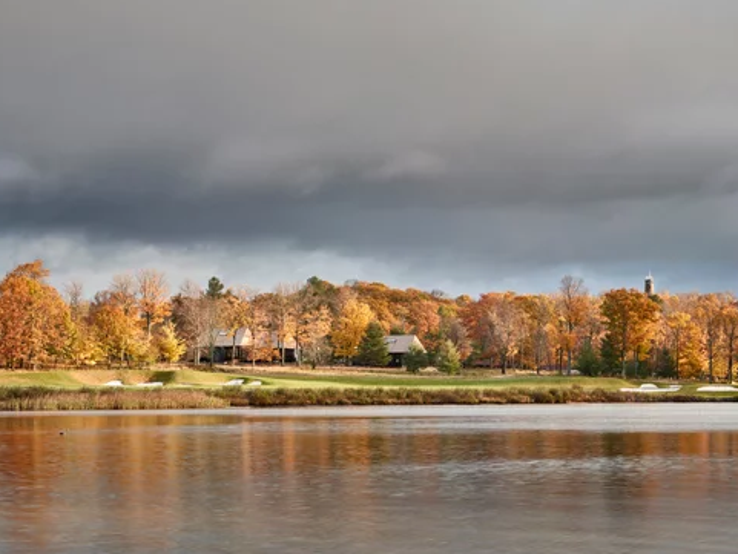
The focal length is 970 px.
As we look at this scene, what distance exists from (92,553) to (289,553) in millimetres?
2827

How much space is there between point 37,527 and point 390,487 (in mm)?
7742

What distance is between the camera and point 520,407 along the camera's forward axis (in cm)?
7250

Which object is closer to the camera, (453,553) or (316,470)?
(453,553)

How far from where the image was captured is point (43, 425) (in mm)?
47217

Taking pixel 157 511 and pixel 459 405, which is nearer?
pixel 157 511

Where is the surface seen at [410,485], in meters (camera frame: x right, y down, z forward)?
(0.94, 4.69, 21.79)

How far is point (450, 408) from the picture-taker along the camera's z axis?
7031 centimetres

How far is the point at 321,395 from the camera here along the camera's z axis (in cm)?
7541

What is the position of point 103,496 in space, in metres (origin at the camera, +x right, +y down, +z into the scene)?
(-5.48, 4.56, 20.66)

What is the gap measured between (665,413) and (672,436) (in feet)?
86.7

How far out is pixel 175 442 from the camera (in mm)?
35572

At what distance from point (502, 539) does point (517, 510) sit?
313 cm

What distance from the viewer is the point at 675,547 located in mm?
13690

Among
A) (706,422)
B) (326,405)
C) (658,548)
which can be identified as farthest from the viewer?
(326,405)

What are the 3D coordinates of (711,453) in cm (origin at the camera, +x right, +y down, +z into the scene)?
(1063, 549, 2946)

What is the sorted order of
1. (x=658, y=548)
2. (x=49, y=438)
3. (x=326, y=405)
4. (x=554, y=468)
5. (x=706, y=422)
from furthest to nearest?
(x=326, y=405) → (x=706, y=422) → (x=49, y=438) → (x=554, y=468) → (x=658, y=548)

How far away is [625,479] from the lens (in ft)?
73.4

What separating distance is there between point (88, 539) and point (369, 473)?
10227 millimetres

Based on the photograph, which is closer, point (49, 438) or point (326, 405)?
point (49, 438)

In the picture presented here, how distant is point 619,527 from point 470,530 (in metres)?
2.44

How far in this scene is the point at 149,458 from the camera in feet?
96.3

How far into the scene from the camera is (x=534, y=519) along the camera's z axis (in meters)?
16.5
